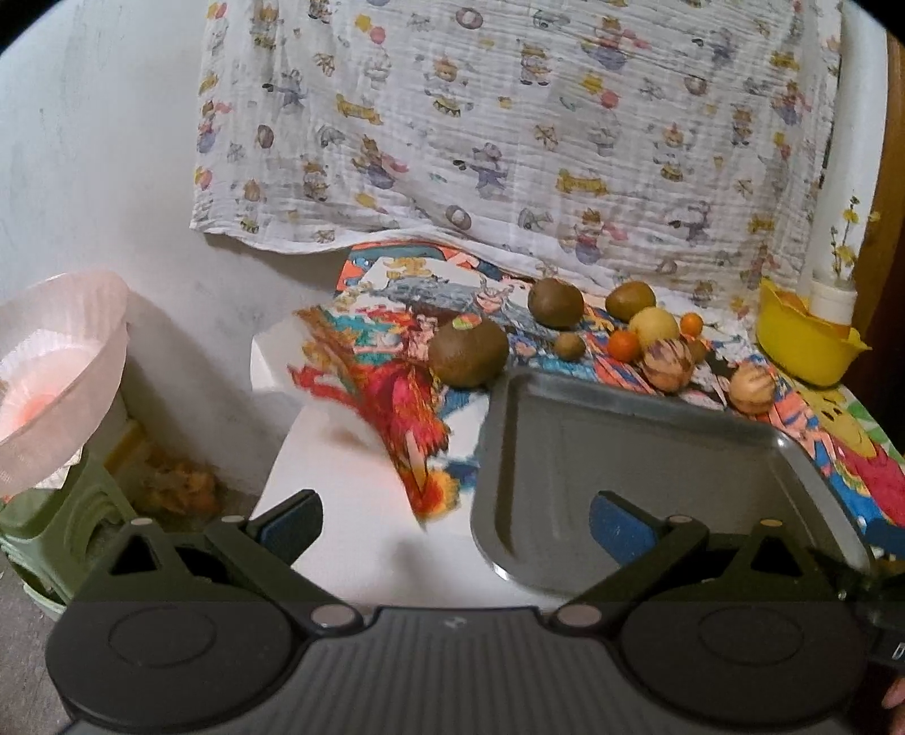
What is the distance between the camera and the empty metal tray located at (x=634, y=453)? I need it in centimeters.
28.1
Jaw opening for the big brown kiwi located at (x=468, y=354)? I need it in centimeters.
5.8
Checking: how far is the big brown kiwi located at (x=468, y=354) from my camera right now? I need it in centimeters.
29.7
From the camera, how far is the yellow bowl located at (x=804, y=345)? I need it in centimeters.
43.4
